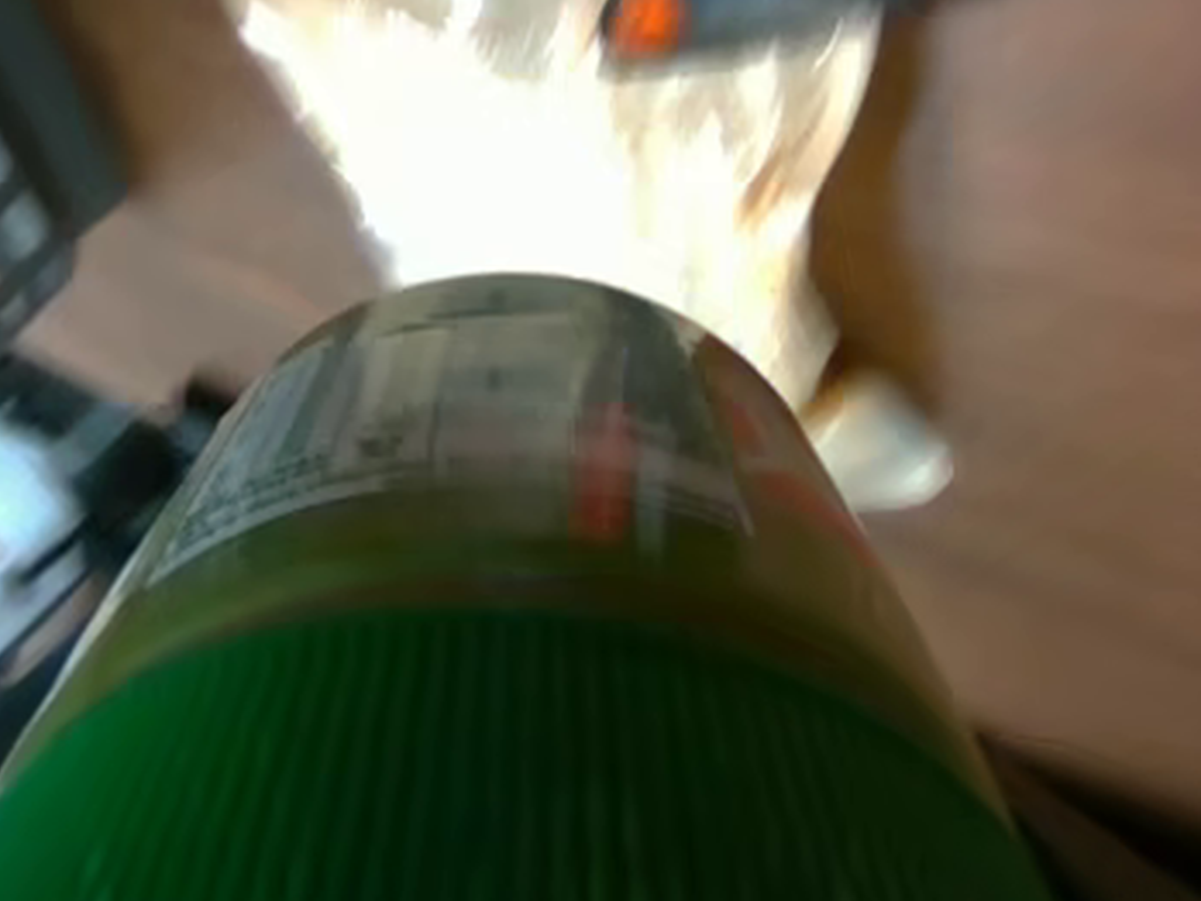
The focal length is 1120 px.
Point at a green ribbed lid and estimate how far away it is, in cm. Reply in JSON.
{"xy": [486, 792], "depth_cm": 5.6}
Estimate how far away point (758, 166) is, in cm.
22.3
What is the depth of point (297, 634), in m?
0.065
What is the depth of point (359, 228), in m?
0.380
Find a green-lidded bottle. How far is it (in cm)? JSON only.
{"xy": [500, 720], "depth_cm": 5.9}
